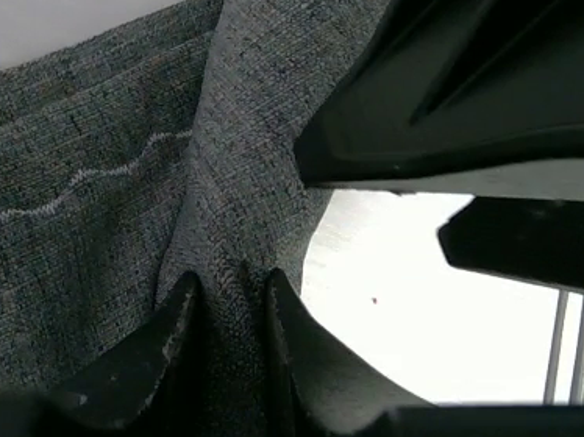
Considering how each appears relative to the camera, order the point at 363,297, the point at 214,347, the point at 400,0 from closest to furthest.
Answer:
the point at 400,0 → the point at 214,347 → the point at 363,297

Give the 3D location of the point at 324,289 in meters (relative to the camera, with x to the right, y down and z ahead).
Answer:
(0.008, 0.021, 0.185)

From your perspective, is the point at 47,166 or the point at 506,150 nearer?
the point at 506,150

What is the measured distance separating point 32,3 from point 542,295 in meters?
0.20

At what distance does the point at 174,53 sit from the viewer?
0.16 metres

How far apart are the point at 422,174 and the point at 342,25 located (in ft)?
0.19

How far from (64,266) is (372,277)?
0.10 metres

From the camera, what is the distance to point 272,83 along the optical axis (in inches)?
5.43

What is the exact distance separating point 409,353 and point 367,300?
2.5 centimetres

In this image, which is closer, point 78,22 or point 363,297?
point 78,22

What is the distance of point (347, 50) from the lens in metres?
0.14

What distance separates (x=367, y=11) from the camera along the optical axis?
144 millimetres

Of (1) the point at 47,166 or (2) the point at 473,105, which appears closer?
(2) the point at 473,105

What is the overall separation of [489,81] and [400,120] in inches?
0.70

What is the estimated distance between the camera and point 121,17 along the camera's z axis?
0.15 meters

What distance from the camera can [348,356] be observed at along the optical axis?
0.10 m

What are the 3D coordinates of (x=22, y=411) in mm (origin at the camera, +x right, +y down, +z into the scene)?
(-16, 11, 35)

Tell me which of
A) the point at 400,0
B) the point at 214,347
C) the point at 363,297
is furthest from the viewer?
the point at 363,297

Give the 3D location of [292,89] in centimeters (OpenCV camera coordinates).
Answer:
(-0.1, -2.9, 13.8)

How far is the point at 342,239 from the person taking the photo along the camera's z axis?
0.19 m

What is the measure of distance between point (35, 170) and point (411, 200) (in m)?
0.12

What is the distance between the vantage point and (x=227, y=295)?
0.441 feet

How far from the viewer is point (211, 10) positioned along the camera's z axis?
16.4 cm
